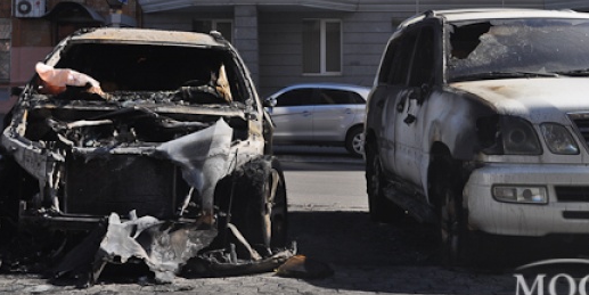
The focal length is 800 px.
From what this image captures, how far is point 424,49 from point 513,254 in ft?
6.19

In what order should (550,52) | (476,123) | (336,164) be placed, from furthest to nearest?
1. (336,164)
2. (550,52)
3. (476,123)

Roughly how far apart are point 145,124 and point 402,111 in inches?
88.5

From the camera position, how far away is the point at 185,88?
22.2 feet

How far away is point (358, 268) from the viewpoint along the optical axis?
569 cm

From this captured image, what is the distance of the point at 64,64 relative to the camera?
22.9 feet

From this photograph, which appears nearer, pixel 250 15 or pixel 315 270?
pixel 315 270

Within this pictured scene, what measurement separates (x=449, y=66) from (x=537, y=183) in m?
1.51

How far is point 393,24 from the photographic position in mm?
25186

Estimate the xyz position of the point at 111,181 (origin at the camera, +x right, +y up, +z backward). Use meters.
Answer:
(-1.22, -0.23, -5.31)

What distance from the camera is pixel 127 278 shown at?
5.05 metres

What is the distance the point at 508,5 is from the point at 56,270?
21666 millimetres

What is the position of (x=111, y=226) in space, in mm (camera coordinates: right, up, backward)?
(-1139, -488, -4957)

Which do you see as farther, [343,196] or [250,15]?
[250,15]

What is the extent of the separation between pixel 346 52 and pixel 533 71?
1906cm

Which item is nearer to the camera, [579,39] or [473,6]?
[579,39]

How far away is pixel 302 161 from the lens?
57.0 feet

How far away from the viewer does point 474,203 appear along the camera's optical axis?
16.8ft

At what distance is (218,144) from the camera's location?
17.2ft

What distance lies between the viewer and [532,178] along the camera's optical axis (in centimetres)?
496

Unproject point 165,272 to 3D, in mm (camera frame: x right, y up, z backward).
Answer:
(-803, -781, -4977)

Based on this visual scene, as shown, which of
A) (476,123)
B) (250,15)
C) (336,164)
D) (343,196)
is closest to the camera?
(476,123)

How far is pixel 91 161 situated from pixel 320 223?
3242 mm
